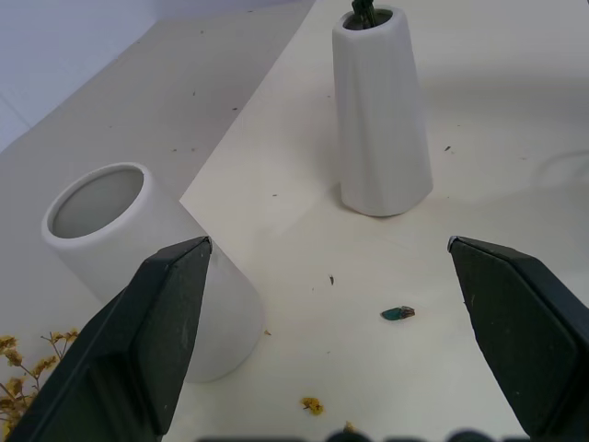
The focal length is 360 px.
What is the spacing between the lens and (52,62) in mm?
619

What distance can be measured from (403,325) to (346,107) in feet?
0.48

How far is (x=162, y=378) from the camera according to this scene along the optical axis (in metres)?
0.07

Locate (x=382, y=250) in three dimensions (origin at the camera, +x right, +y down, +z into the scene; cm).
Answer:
(6.8, 2.1, 27.4)

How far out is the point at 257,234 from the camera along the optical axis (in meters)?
0.32

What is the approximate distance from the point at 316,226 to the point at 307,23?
1.479 ft

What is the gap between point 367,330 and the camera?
0.779ft

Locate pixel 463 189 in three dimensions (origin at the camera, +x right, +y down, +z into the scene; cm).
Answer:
(13.9, -2.8, 29.3)

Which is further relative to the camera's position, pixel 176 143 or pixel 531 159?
pixel 176 143

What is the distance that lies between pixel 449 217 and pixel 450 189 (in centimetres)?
3.1

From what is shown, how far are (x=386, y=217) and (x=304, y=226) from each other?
6.8 centimetres

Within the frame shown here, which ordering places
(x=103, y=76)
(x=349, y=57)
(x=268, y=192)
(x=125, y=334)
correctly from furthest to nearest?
1. (x=103, y=76)
2. (x=268, y=192)
3. (x=349, y=57)
4. (x=125, y=334)

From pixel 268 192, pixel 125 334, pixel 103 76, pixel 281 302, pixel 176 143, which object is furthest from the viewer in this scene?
pixel 103 76

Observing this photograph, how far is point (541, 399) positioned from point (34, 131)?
0.73 metres

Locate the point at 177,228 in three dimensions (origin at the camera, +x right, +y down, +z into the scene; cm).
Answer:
(-5.6, 0.2, 17.6)

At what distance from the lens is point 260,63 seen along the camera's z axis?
1.793ft

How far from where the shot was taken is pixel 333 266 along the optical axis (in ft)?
0.91

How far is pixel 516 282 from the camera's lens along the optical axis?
73 millimetres

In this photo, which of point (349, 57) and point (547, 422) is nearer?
point (547, 422)

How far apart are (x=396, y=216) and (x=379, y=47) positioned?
0.13m

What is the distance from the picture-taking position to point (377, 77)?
215 millimetres

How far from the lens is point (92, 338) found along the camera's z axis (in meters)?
0.06

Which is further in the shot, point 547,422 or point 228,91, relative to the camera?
point 228,91
